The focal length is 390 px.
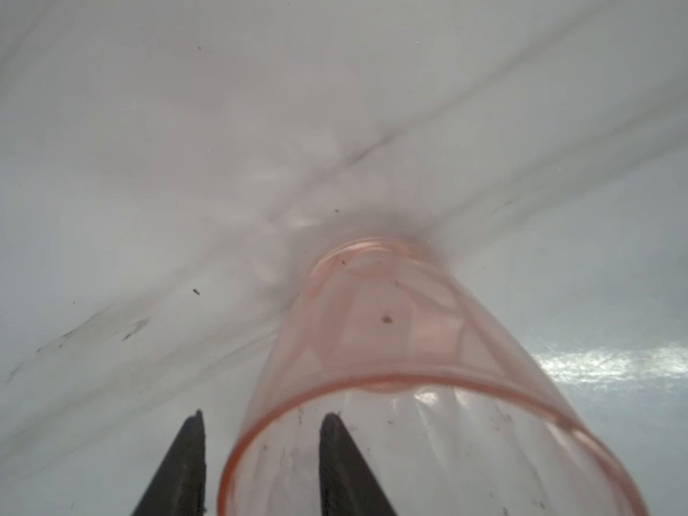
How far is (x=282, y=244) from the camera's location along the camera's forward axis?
0.467 feet

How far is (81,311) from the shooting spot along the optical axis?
0.153m

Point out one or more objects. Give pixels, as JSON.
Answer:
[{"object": "pink tumbler", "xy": [405, 361]}]

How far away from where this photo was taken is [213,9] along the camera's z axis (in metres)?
0.112

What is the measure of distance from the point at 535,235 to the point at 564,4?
6.3 cm

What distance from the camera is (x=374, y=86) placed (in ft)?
0.402

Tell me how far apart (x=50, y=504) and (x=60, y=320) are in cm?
11.4

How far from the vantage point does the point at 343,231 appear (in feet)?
0.462

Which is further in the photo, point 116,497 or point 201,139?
point 116,497

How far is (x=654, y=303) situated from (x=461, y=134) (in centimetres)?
8.1

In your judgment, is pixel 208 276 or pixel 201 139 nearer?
pixel 201 139

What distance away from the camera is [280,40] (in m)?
0.116

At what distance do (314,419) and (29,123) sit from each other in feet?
0.504

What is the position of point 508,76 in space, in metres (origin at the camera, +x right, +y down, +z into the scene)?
(0.047, -0.050, 0.123)

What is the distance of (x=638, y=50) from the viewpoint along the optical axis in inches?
4.80

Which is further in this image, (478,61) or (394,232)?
(394,232)

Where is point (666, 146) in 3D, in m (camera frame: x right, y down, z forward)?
(0.090, -0.031, 0.132)

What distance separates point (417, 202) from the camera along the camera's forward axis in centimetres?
13.7
